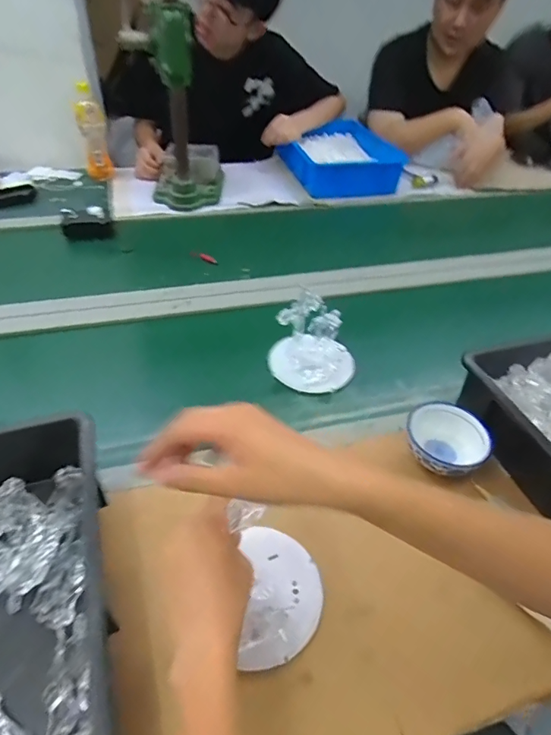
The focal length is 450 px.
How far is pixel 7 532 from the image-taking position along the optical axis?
1.484ft

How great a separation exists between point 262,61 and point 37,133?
2.262ft

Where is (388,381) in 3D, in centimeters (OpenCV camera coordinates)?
(28.1, 3.5, 112.8)

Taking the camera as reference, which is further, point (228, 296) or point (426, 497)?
point (228, 296)

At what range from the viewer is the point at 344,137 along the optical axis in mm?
1511

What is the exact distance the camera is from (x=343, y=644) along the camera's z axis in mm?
419

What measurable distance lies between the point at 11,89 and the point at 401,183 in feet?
3.609

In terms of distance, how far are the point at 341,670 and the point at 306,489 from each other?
8.88 inches

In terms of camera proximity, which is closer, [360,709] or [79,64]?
[360,709]

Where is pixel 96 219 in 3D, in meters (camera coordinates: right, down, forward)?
(-0.395, -0.327, 0.997)

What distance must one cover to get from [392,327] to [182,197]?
600 mm

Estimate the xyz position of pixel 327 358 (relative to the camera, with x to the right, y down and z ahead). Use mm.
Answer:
(79, -13, 687)

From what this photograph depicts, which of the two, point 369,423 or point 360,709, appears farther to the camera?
point 369,423

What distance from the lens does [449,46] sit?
68.48 inches

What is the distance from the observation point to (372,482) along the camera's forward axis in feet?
0.956

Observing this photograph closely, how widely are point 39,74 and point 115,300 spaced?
2.673ft

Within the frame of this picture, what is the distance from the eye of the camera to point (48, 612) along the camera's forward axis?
409mm

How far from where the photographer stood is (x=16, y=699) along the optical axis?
367 millimetres

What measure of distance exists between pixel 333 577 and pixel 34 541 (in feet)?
0.978

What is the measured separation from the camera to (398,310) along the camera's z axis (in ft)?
3.288

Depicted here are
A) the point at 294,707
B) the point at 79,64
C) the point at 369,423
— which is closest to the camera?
the point at 294,707

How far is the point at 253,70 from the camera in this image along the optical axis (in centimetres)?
135.2

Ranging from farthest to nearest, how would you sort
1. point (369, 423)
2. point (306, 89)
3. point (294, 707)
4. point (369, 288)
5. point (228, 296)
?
point (306, 89), point (369, 288), point (228, 296), point (369, 423), point (294, 707)
